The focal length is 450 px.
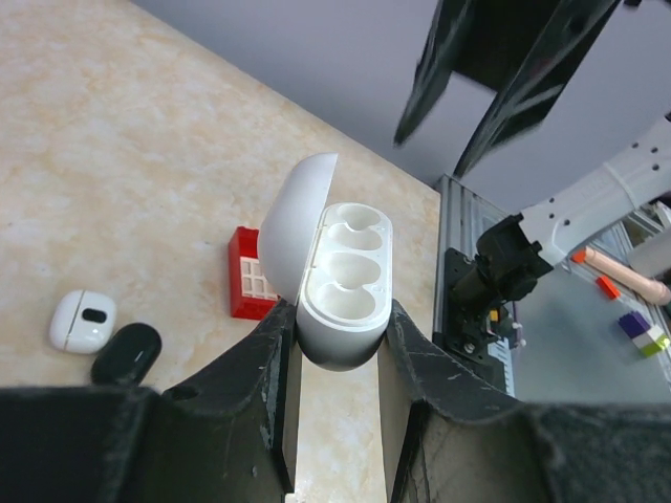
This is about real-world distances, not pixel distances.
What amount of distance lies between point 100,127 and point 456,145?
0.594 meters

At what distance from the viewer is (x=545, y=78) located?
0.226 m

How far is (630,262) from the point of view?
1075 millimetres

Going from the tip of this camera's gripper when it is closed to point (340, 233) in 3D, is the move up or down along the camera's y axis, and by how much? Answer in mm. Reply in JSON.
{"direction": "up", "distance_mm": 25}

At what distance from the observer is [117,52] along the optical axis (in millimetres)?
630

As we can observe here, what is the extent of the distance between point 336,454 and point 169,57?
1.991 ft

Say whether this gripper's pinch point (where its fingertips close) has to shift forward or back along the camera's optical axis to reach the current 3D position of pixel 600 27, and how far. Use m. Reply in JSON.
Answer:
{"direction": "forward", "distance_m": 0.059}

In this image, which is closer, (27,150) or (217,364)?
(217,364)

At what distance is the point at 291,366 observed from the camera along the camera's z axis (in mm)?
105

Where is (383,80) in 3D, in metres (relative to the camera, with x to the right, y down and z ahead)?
(0.083, -0.298, 0.787)

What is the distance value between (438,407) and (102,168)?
0.523 m

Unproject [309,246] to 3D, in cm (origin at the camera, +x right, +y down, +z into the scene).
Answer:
(-0.7, -0.1, 12.0)

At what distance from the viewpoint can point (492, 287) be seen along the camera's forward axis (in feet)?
1.969

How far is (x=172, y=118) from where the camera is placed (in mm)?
602

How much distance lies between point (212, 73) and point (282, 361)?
0.713 meters

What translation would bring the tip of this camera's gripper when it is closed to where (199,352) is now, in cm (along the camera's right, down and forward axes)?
(-12.8, 7.5, 27.3)

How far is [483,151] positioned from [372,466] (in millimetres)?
338

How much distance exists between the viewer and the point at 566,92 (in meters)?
0.738

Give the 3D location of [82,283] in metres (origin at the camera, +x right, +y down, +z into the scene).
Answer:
(-0.228, 0.029, 0.408)

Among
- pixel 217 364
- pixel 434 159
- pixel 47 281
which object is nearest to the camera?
pixel 217 364

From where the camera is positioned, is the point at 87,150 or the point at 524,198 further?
the point at 524,198

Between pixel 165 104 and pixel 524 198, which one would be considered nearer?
pixel 165 104

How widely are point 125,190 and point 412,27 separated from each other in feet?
1.679

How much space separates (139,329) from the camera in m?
0.385

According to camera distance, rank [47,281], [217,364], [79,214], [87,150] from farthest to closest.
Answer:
[87,150], [79,214], [47,281], [217,364]

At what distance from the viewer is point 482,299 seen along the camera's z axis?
0.615 m

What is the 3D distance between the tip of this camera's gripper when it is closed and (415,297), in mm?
491
